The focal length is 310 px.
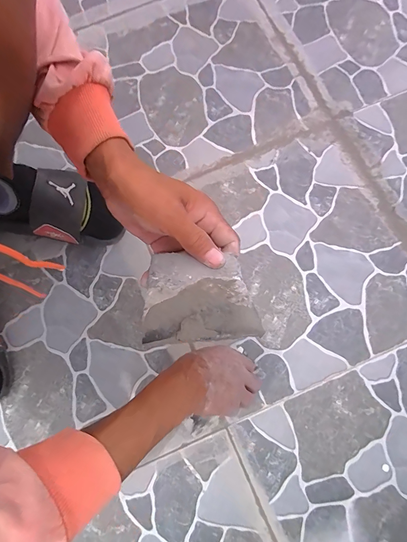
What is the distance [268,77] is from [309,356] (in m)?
0.502

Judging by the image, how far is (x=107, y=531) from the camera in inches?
15.68

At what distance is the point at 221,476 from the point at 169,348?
196 millimetres

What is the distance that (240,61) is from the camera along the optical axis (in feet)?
2.038

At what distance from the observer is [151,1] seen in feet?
2.156

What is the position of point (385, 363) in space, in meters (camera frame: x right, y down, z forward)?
(0.272, 0.141, 0.463)

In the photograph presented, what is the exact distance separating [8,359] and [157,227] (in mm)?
381

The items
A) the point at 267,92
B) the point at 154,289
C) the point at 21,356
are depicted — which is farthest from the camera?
the point at 267,92

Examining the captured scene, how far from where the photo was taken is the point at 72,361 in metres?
0.473

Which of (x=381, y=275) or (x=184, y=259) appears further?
(x=381, y=275)

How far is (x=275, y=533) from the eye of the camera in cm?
39.5

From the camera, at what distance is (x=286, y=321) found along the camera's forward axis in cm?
48.6

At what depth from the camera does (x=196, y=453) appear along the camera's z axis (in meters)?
0.429

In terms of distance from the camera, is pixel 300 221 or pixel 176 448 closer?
pixel 176 448

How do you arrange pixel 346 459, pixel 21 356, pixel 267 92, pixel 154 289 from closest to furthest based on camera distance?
pixel 154 289 < pixel 346 459 < pixel 21 356 < pixel 267 92

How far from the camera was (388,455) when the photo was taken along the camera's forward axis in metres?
0.423

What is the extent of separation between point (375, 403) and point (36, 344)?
1.711 feet

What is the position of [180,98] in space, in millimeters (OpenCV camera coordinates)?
(-42, -308, 602)

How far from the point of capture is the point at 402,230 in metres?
0.527

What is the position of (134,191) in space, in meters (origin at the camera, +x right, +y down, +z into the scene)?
(-0.057, -0.064, 0.266)

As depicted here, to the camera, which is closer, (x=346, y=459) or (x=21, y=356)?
(x=346, y=459)

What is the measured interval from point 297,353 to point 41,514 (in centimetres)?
37.5

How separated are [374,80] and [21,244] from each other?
0.690 m
